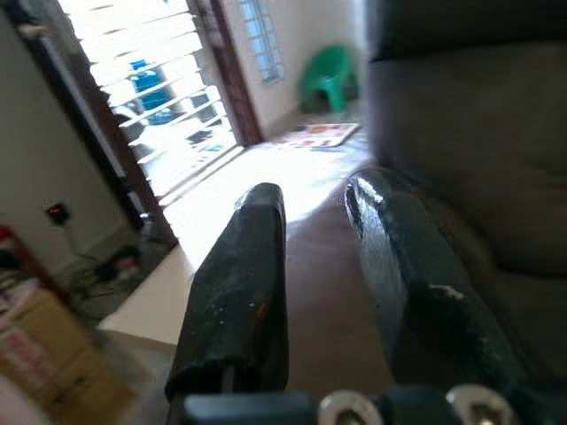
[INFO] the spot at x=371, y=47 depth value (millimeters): 612
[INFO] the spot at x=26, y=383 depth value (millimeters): 821
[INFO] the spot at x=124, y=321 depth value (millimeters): 800
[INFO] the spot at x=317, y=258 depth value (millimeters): 454
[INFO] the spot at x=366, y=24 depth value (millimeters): 607
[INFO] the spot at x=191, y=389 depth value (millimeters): 62
